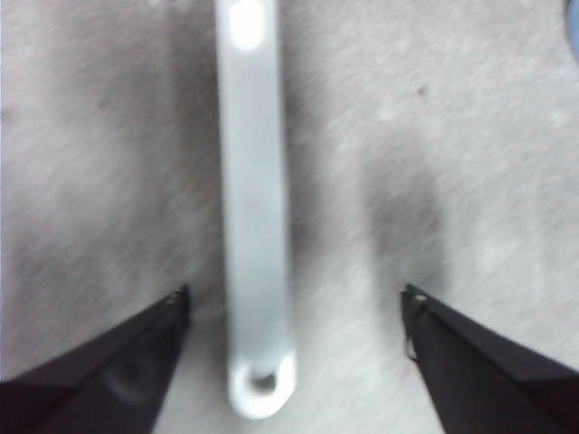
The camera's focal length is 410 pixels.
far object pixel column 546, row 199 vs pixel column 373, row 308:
pixel column 546, row 199
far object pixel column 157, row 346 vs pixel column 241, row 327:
pixel column 241, row 327
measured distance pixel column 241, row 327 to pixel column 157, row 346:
3.2 centimeters
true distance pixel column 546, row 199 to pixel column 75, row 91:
18.5 centimeters
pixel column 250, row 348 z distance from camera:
13.4 centimeters
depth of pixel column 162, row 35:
14.4 centimeters
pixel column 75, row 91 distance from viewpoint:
13.5 centimeters
